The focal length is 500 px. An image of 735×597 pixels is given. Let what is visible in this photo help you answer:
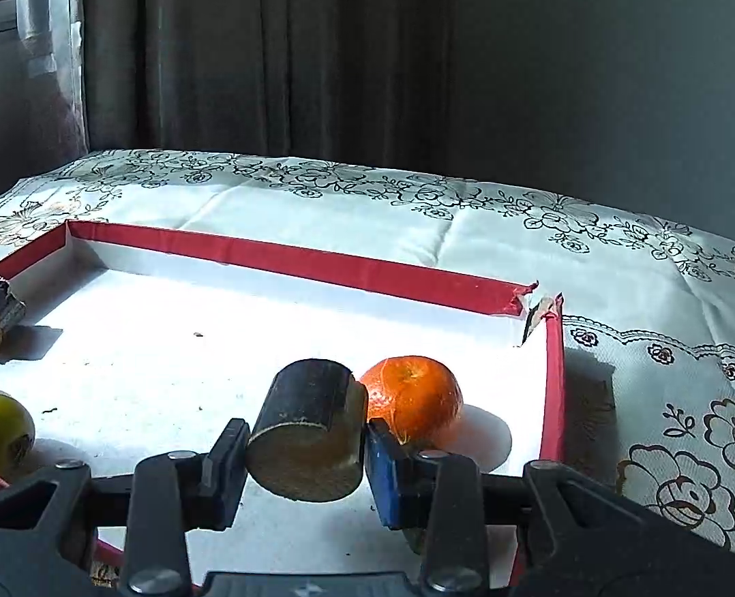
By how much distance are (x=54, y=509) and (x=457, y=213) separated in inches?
15.67

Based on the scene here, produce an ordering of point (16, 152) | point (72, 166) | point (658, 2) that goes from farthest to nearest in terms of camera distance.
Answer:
1. point (658, 2)
2. point (16, 152)
3. point (72, 166)

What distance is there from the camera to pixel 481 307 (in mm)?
262

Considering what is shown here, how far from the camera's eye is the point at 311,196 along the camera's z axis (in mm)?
440

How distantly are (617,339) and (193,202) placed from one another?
0.344 metres

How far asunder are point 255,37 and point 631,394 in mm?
739

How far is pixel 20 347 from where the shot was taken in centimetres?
23.8

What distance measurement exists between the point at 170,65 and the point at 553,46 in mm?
781

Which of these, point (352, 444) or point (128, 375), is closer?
point (352, 444)

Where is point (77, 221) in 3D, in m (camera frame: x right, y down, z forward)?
(-0.198, -0.055, 0.309)

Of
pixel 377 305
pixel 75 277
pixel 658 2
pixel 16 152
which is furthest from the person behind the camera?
pixel 658 2

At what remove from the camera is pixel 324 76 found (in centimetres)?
84.4

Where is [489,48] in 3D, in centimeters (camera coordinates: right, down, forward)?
(28.7, -55.9, 103.4)

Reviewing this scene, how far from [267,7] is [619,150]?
0.742 metres

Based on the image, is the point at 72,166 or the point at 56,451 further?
the point at 72,166

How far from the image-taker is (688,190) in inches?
35.00

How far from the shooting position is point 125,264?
0.310 meters

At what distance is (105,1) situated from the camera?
53.0 centimetres

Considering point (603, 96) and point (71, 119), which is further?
point (603, 96)

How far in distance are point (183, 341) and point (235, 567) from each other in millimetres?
135

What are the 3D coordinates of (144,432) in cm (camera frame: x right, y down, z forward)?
(-9.5, 5.8, 20.0)

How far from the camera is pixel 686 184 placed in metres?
0.887

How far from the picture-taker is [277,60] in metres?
0.770
